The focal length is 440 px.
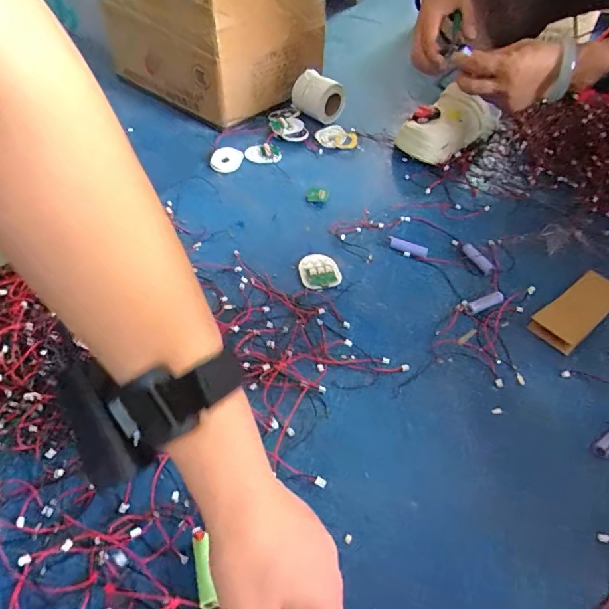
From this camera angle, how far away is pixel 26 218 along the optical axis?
18.6 cm

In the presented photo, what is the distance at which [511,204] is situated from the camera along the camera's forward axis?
656 millimetres

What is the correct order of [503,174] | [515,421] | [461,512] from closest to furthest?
[461,512]
[515,421]
[503,174]

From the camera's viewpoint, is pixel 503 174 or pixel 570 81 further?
pixel 503 174

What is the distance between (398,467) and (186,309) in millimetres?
281

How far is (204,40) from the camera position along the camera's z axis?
2.228 feet

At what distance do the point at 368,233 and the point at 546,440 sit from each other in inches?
12.89

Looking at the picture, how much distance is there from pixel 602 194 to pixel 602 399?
373 mm

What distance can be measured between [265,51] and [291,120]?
0.396 feet

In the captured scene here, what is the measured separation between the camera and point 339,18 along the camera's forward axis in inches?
46.62

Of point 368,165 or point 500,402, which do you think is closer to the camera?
point 500,402

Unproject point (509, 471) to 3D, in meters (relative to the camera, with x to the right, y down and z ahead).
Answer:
(0.188, 0.154, 0.407)

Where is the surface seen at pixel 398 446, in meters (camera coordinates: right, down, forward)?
(0.089, 0.135, 0.420)

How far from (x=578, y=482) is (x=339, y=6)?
1.272m

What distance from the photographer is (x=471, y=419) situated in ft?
1.434

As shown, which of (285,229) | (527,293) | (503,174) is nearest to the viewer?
(527,293)

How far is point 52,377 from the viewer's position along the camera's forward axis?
436mm

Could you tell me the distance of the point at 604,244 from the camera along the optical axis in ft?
1.957

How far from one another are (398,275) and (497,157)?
1.095 ft

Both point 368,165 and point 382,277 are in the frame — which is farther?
point 368,165

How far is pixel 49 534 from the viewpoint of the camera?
349 millimetres

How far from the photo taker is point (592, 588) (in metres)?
0.342

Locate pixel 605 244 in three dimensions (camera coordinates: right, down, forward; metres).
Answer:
(0.408, -0.081, 0.596)
